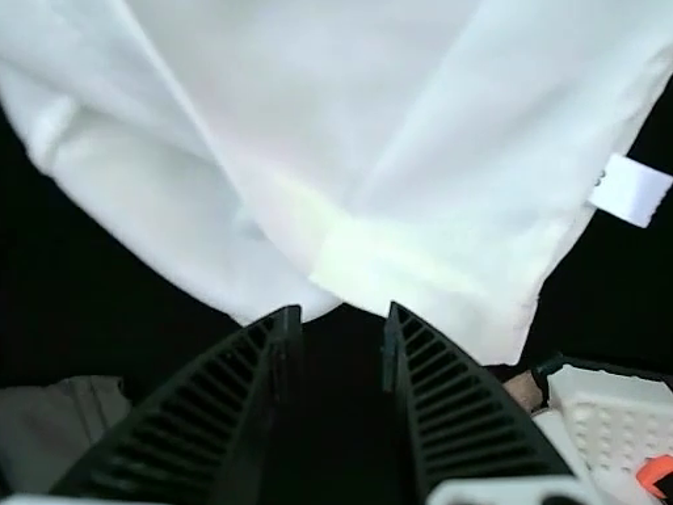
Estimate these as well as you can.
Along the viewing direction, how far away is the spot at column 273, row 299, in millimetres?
221 mm.
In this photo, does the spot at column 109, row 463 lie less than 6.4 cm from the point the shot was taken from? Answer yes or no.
No.
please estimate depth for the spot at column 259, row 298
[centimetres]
22.1 cm.
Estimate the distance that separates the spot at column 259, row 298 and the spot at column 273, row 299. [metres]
0.005 m.
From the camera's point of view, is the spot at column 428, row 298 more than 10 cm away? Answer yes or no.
Yes.
